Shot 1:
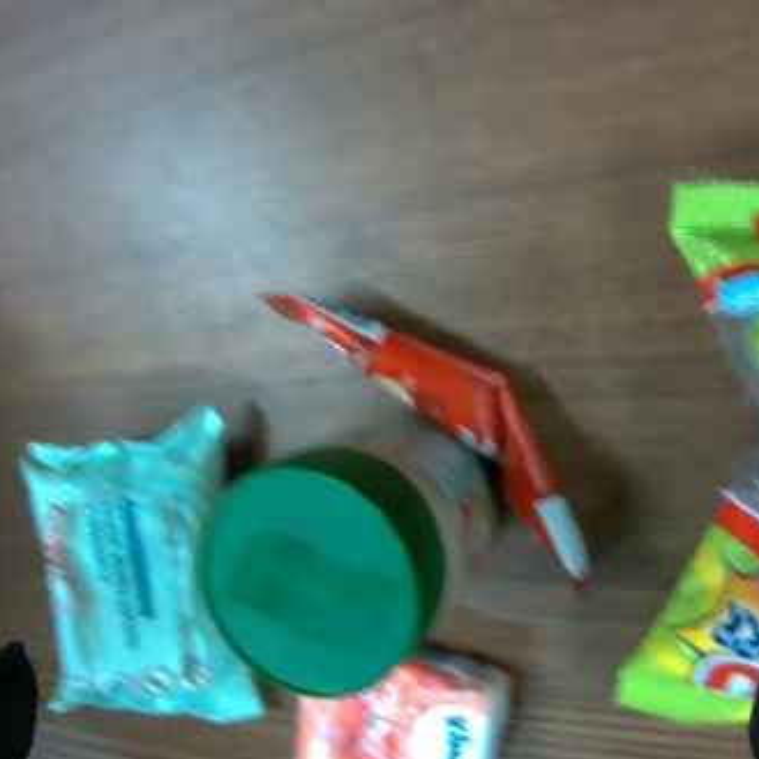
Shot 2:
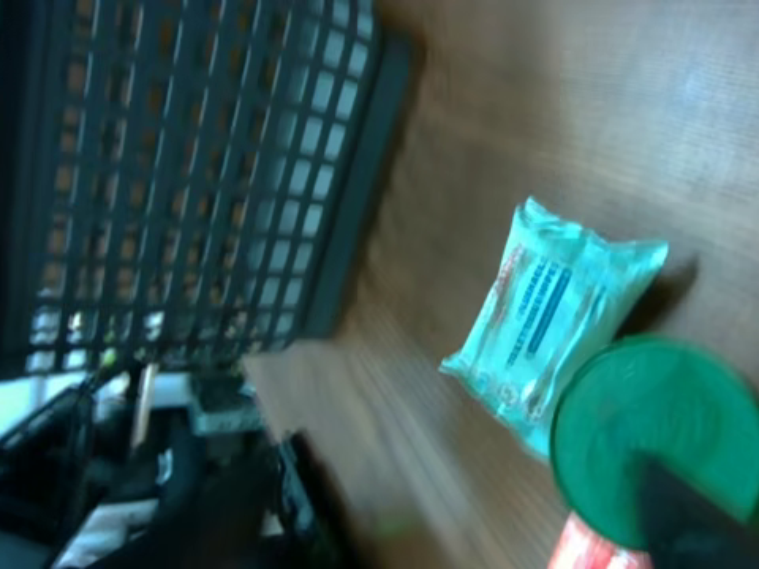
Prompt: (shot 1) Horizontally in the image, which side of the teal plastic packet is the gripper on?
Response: right

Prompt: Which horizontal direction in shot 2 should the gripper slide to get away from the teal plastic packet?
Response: left

